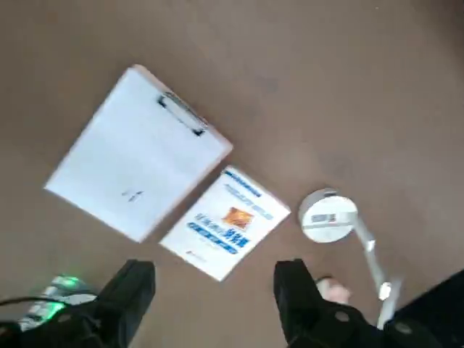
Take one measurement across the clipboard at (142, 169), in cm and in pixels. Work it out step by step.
True size ≈ 22.4 cm
Edges: (89, 123), (180, 202)
Size in the image = √((180 − 89)² + (202 − 123)²) = 121 px
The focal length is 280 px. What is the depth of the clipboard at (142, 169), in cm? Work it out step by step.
Depth = focal length × true size ÷ size in the image = 280 × 22.4 ÷ 121 = 51.8 cm
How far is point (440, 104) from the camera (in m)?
0.528
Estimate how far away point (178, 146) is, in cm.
52.4
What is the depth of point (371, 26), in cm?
46.1
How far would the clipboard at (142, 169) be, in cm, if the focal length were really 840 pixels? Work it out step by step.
Depth = focal length × true size ÷ size in the image = 840 × 22.4 ÷ 121 = 155.5 cm
